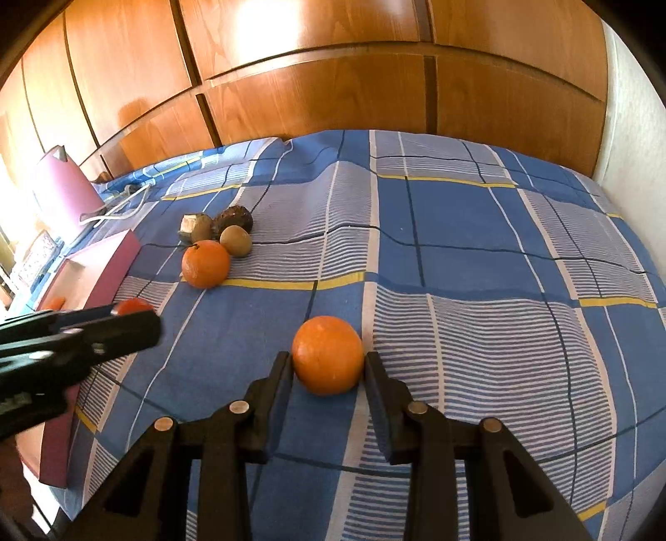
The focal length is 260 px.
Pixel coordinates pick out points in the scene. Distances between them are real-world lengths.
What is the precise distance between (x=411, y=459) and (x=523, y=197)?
28.2cm

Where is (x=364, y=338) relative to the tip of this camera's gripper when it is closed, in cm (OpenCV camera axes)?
(1.8, -1.1, 0.3)

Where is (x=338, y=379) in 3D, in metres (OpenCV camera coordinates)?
(0.005, 0.040, 0.108)

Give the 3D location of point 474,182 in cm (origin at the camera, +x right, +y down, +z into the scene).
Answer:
(16.3, -12.0, 23.1)

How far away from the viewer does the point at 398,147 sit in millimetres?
284

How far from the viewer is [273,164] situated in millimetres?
300

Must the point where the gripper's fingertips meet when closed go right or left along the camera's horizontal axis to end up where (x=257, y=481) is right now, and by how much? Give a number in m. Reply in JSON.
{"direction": "left", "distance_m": 0.035}

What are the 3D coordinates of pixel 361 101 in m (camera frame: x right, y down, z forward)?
(0.053, -0.295, 0.319)

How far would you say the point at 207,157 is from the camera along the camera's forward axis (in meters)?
0.410

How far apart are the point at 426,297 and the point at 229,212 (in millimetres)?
189

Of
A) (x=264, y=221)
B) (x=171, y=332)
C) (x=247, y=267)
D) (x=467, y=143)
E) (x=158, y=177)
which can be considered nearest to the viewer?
(x=171, y=332)

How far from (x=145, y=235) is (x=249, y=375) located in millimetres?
269

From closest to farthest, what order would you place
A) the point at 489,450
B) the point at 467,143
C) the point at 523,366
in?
the point at 489,450, the point at 523,366, the point at 467,143

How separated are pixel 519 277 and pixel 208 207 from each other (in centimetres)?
33.2

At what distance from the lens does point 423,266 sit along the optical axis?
170mm

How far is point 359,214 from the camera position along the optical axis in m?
0.192

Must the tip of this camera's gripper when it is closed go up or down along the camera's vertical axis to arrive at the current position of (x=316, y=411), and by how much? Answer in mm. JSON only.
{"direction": "down", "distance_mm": 24}

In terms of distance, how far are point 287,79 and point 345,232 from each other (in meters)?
0.326

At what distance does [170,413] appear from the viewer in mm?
119

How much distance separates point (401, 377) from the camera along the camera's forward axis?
0.382ft

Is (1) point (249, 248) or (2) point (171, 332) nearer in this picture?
(2) point (171, 332)

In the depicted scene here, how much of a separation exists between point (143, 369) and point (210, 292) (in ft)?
0.267

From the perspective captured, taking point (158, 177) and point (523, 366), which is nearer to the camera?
point (523, 366)

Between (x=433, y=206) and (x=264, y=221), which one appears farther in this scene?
(x=264, y=221)

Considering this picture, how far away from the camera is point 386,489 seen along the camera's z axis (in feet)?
0.277

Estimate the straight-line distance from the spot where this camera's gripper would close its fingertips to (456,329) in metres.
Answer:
0.074

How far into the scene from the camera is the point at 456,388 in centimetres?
10.9
